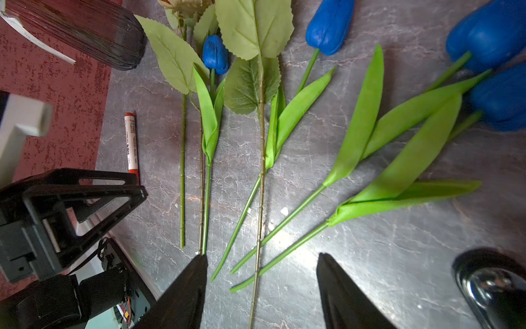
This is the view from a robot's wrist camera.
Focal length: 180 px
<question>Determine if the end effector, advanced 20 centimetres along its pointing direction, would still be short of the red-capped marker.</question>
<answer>yes</answer>
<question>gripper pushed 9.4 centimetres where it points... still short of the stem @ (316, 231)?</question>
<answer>no</answer>
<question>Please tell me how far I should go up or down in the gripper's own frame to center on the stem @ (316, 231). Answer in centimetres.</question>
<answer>It's 5.0 centimetres down.</answer>
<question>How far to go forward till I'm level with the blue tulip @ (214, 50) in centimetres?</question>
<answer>Close to 19.5 centimetres.</answer>
